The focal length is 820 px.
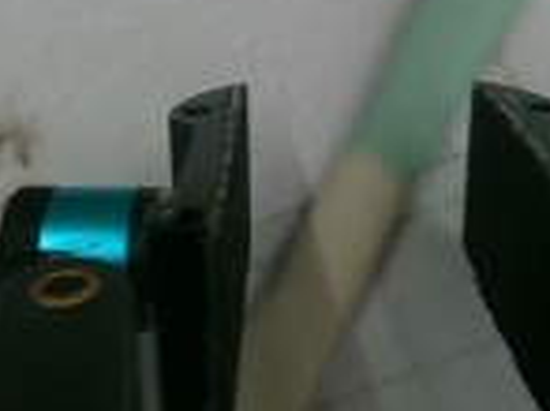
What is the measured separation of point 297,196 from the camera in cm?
11.4

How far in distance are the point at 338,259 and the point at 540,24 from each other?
5.1 cm

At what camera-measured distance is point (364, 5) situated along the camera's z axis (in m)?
0.128

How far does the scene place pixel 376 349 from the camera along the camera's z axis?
0.104m

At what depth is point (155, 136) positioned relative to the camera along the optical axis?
0.119m

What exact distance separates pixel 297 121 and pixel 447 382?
42mm

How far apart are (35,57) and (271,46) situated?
0.123 feet

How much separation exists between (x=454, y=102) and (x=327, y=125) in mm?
19

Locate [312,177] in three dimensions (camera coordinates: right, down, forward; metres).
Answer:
(0.005, -0.004, 0.115)

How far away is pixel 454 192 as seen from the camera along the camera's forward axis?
0.113 meters

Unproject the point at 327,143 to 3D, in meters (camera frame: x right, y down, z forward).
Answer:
(0.008, -0.009, 0.117)

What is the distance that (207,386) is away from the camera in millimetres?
72

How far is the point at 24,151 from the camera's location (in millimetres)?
120

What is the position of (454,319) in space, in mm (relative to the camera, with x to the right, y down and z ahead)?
(23, 14, 105)

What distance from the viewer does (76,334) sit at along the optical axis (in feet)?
0.204

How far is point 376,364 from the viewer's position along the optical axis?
10.3 cm
